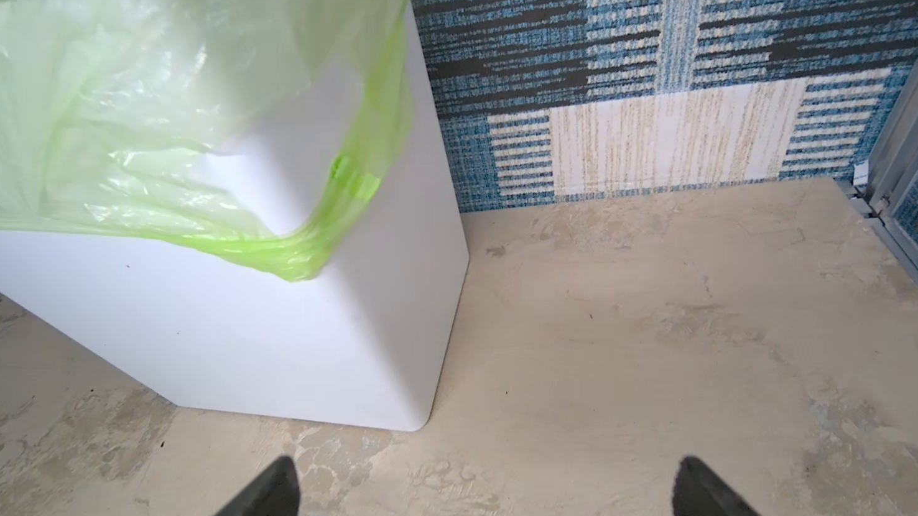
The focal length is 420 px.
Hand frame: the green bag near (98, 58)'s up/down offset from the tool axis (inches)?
3.1 inches up in the wrist view.
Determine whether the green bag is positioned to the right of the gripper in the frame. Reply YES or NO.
NO
